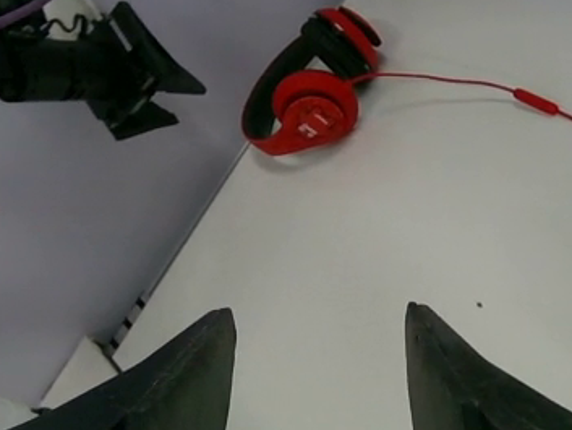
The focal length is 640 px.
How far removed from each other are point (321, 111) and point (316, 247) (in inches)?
5.25

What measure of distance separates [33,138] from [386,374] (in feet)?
1.605

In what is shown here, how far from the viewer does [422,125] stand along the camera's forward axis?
0.591m

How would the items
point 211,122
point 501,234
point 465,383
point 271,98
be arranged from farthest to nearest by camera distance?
point 211,122
point 271,98
point 501,234
point 465,383

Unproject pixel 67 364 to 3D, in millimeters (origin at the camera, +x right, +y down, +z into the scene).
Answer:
(-274, 188, 823)

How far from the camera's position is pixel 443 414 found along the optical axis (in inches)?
3.73

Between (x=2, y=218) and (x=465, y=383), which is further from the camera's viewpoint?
(x=2, y=218)

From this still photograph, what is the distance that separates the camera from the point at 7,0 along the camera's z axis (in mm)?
539

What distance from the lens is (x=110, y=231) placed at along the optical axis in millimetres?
816

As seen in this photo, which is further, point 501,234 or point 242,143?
point 242,143

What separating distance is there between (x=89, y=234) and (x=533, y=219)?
54.4 cm

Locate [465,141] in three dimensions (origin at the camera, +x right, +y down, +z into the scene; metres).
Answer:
(0.155, -0.063, 0.543)

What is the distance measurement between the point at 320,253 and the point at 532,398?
0.513 meters

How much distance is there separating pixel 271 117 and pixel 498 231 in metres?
0.315

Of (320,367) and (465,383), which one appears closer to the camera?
(465,383)

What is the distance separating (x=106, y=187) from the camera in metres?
0.797

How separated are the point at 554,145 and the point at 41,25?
43.1 centimetres

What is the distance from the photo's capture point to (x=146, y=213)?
2.730ft

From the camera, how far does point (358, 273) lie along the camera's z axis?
553 millimetres

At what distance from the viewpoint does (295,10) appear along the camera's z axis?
856 mm

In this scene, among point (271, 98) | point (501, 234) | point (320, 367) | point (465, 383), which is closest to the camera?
point (465, 383)

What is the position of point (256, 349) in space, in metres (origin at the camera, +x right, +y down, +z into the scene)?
(-0.026, 0.125, 0.595)

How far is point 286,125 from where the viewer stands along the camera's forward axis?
64.4cm
